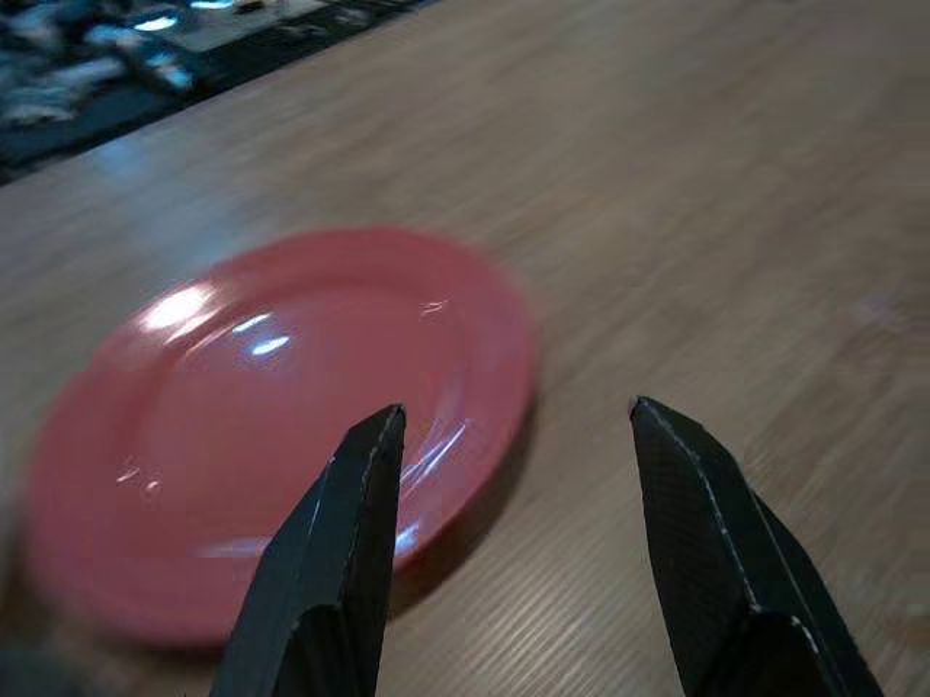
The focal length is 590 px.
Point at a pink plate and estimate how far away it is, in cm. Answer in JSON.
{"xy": [275, 405], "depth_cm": 28.2}
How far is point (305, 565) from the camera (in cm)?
6.9
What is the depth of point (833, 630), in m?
0.062
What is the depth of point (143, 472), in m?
0.256
